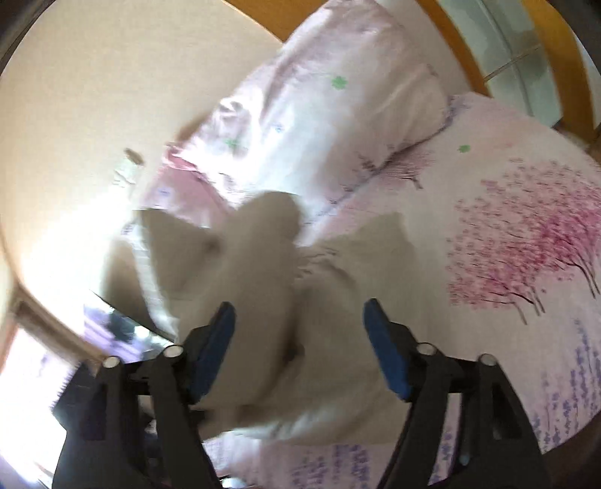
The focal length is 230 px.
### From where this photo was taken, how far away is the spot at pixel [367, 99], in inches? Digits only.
10.9

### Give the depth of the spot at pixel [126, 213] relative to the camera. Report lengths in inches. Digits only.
25.8

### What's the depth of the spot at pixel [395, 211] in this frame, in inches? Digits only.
12.3

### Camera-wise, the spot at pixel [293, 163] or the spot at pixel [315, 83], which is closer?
spot at pixel [315, 83]

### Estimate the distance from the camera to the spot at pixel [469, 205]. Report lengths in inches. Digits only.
8.6

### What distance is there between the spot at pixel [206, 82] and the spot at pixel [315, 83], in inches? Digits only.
12.3

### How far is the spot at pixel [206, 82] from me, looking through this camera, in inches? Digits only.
16.4

